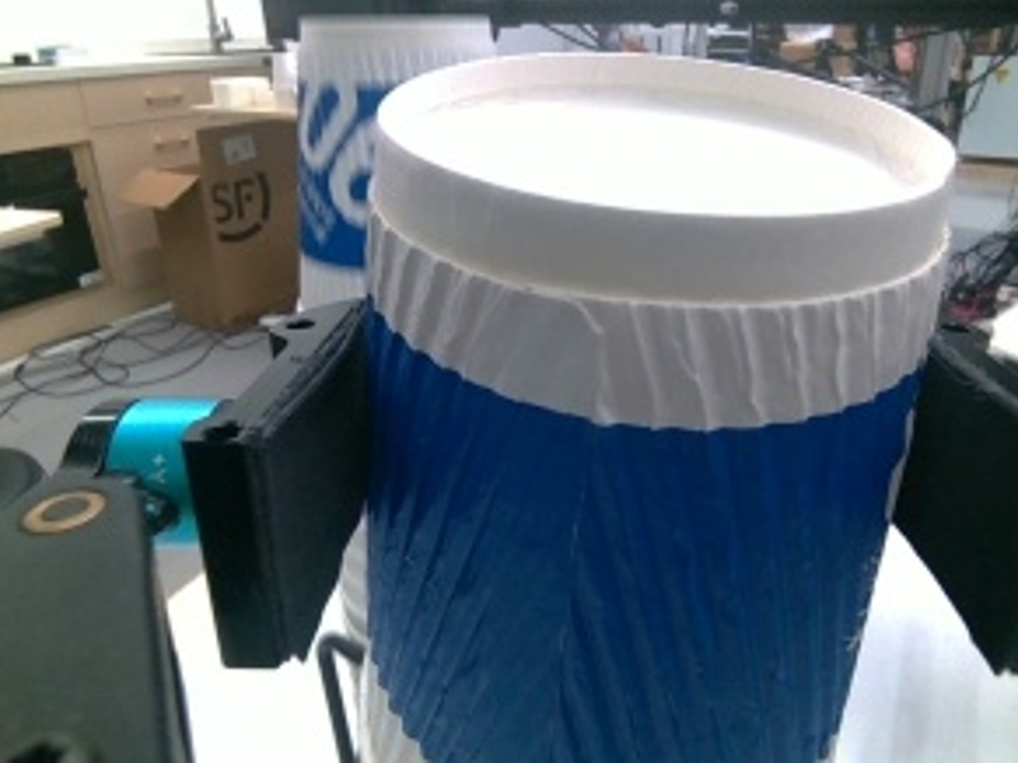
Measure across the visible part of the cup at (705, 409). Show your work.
True size: about 5.7 cm
Endpoints: (374, 406), (909, 411)
Size in the image = sqrt((909 - 374)^2 + (411 - 406)^2) = 535 px
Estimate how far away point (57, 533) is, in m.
0.063
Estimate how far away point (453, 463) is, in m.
0.075
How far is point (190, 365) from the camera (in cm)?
228.1
